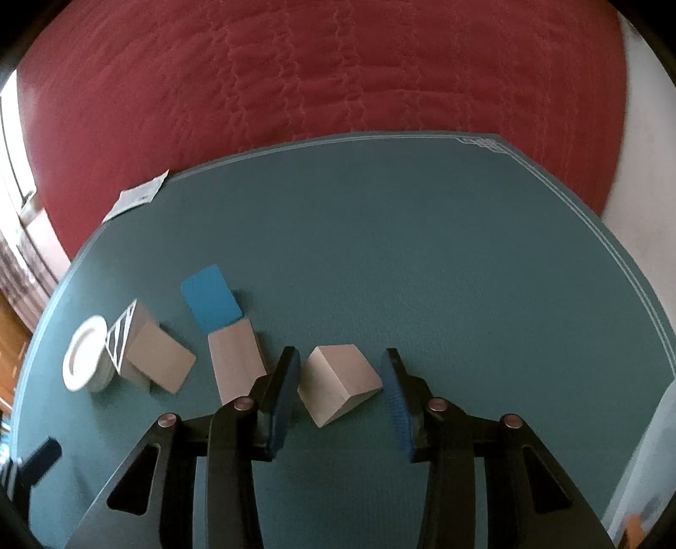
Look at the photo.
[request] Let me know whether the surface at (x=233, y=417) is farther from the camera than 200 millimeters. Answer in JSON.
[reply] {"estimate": false}
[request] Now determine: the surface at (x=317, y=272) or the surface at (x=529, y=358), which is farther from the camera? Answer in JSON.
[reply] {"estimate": "surface at (x=317, y=272)"}
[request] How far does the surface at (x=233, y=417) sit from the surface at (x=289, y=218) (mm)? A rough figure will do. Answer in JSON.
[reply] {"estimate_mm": 184}
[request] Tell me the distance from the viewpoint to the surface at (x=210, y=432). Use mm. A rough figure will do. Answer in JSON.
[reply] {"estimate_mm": 59}
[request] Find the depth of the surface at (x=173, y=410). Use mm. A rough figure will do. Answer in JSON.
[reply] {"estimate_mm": 111}
